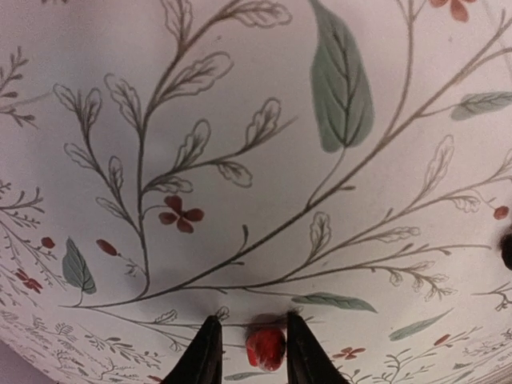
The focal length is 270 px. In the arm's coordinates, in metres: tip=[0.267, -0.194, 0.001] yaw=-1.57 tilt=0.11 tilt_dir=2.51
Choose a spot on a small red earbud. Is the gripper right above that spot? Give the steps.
Small red earbud: pixel (266, 348)
Going straight down, the gripper lands at: (254, 321)
Offset right in the image ≈ 0.004 m
Offset up in the image ≈ -0.010 m
Image right, in the arm's axes = (cos(yaw), sin(yaw)) = (cos(-1.57), sin(-1.57)) = (0.001, -1.000)
Image up, in the arm's axes = (-sin(yaw), cos(yaw)) = (1.000, 0.001)
Move = offset right * image right + offset up * image up = 0.004 * (0.001, -1.000) + (-0.010) * (1.000, 0.001) = (-0.010, -0.004) m
New position = tip + move = (0.267, -0.194) + (-0.010, -0.004) = (0.257, -0.198) m
Length of the move = sqrt((-0.010)^2 + (-0.004)^2) = 0.011 m
Lined up (within 0.02 m)? 0.011 < 0.02, so yes
